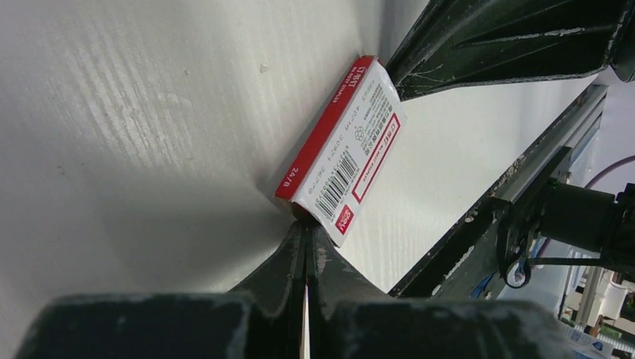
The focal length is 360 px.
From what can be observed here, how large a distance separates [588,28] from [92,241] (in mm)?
169

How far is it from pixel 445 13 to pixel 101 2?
110 millimetres

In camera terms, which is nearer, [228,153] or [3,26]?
[3,26]

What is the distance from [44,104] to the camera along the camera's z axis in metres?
0.081

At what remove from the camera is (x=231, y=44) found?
0.364 feet

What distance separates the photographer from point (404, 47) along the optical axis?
5.85 inches

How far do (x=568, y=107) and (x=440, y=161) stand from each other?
0.326 meters

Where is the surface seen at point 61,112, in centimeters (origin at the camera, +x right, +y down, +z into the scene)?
(-6.1, -1.6, 8.4)

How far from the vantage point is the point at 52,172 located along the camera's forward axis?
86 millimetres

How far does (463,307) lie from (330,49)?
0.407 ft

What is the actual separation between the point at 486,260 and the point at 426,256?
0.092 metres

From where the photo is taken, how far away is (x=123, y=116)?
94 mm

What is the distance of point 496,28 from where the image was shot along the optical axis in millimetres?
131

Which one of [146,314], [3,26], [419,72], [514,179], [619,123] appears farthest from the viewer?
[619,123]

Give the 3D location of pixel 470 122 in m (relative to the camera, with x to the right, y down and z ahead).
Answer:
(0.103, -0.039, 0.247)

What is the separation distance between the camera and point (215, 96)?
0.365 ft

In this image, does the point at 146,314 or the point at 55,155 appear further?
the point at 55,155

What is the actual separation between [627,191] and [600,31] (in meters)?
0.334

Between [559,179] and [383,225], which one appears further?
[559,179]

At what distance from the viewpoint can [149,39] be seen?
0.094 m

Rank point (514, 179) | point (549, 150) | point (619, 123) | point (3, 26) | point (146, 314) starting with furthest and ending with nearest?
point (619, 123) → point (549, 150) → point (514, 179) → point (3, 26) → point (146, 314)

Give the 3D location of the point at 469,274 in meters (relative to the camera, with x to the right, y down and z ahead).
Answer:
(0.133, 0.084, 0.318)

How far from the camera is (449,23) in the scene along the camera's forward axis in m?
0.129
